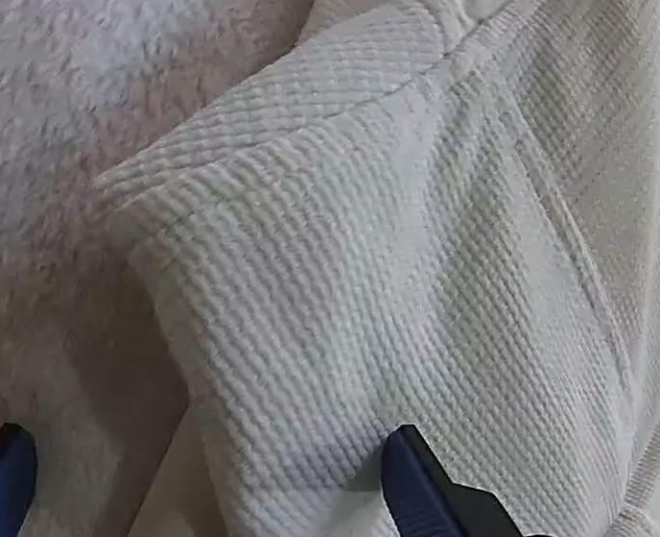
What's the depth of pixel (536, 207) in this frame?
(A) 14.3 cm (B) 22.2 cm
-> A
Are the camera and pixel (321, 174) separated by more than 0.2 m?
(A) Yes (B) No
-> B
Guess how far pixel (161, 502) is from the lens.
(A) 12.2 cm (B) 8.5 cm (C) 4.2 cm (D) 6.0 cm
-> A
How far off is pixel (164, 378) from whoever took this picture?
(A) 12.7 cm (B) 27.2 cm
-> A
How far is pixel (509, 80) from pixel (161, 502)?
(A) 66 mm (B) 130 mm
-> B
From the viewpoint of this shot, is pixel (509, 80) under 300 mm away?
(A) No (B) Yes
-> B
